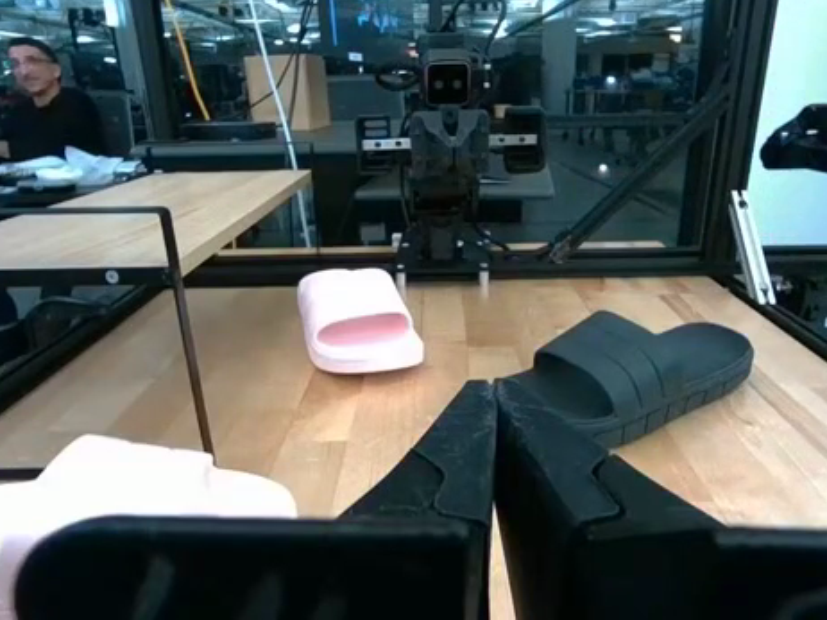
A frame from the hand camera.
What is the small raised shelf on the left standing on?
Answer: The raised shelf is standing on the wooden tabletop.
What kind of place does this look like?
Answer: A robotics lab or workshop
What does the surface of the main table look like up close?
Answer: It has a wood grain made up of light and slightly darker joined strips.
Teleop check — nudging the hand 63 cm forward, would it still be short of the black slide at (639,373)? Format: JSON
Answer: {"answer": false}
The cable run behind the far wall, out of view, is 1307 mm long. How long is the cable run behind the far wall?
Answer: The cable run behind the far wall is 1307 mm long.
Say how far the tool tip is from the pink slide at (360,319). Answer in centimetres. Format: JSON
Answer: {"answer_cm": 42.8}
